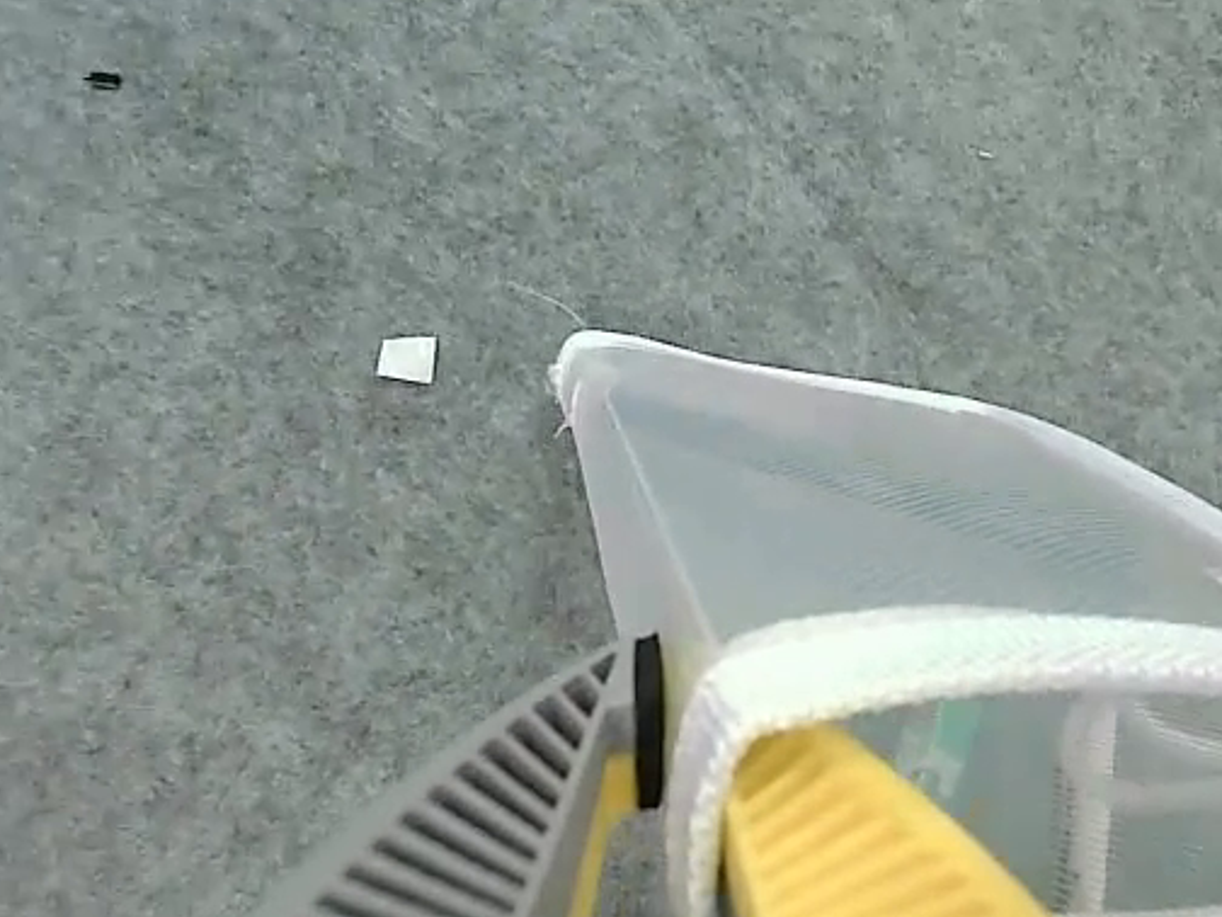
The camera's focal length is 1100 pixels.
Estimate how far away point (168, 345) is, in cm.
28.8
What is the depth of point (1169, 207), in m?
0.353
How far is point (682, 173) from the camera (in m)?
0.322
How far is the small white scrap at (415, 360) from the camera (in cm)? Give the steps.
Physical size ≈ 1.6 cm
Endpoints: (377, 360), (437, 360)
Apparent size = 437 - 377 = 60 px
Depth = focal length · physical size / apparent size = 1100 · 1.6 / 60 = 29.3 cm
